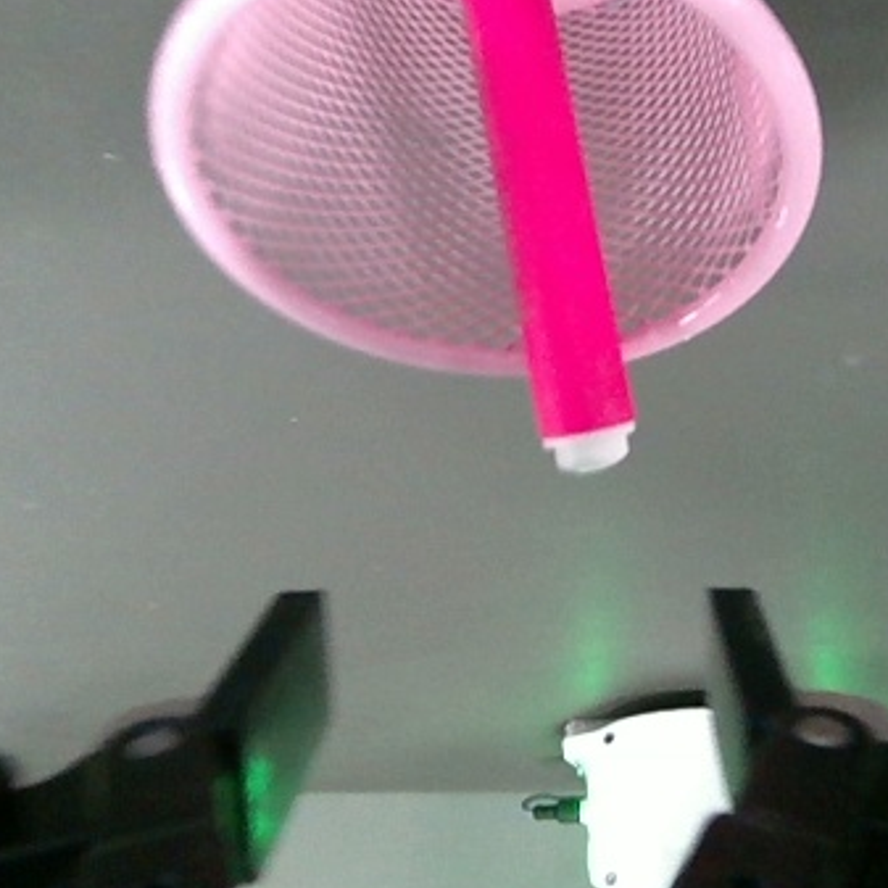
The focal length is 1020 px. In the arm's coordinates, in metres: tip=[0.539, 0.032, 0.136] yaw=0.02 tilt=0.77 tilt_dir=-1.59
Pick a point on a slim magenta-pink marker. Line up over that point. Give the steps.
Slim magenta-pink marker: pixel (541, 217)
Going straight down, the gripper lands at: (557, 113)
Offset right in the image ~ 0.004 m
Offset up in the image ~ 0.055 m (measured in the arm's xy plane; from this camera angle, the point appears below the landing spot)
Image right, in the arm's axes = (cos(yaw), sin(yaw)) = (cos(0.02), sin(0.02)) = (1.000, 0.020)
Image up, in the arm's axes = (-sin(yaw), cos(yaw)) = (-0.020, 1.000)
Move = offset right * image right + offset up * image up = 0.004 * (1.000, 0.020) + 0.055 * (-0.020, 1.000) = (0.003, 0.055) m
New position = tip + move = (0.539, 0.032) + (0.003, 0.055) = (0.542, 0.087) m
Length of the move = sqrt(0.003**2 + 0.055**2) = 0.055 m
Lined up already (within 0.02 m)? 0.055 >= 0.02, so no
